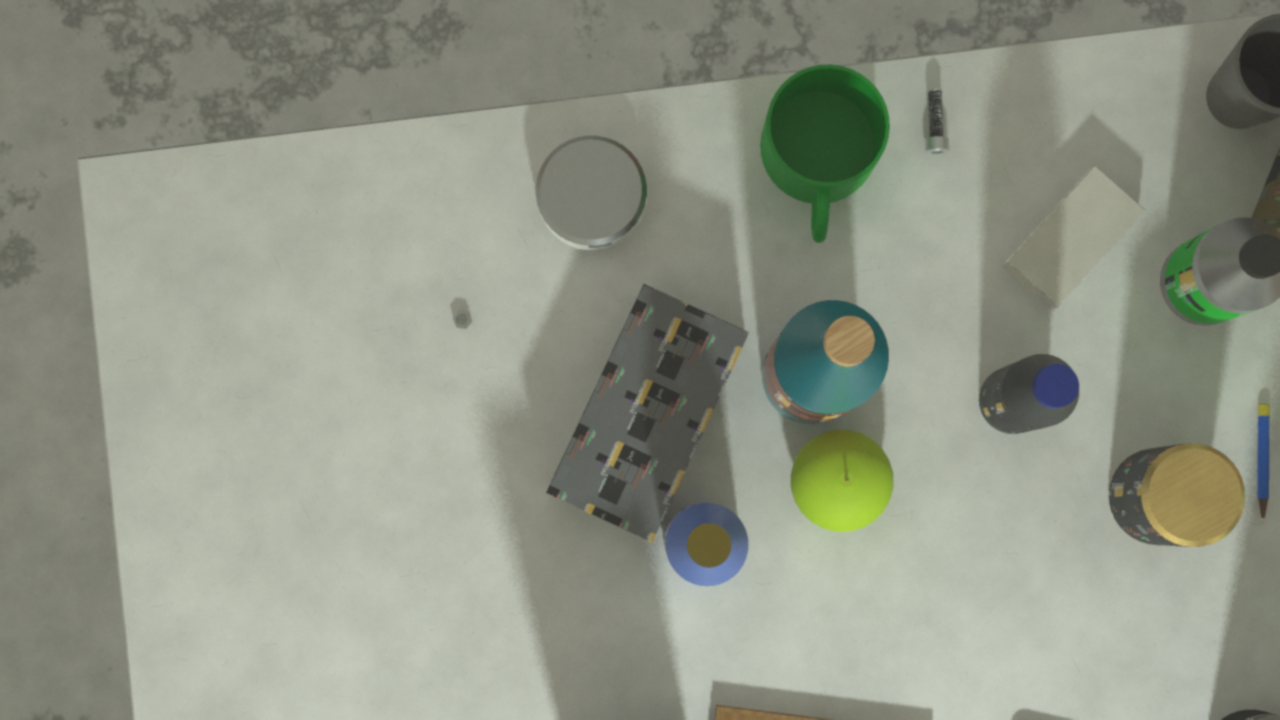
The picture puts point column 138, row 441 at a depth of 5.0ft.
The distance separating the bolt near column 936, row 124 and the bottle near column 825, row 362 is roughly 1.1ft.
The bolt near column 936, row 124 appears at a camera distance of 5.0ft.
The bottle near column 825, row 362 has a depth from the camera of 4.1ft.
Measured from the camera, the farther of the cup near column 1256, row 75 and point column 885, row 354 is the cup near column 1256, row 75.
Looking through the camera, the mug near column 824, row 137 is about 5.0ft away.
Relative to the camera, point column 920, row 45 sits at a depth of 7.6ft.
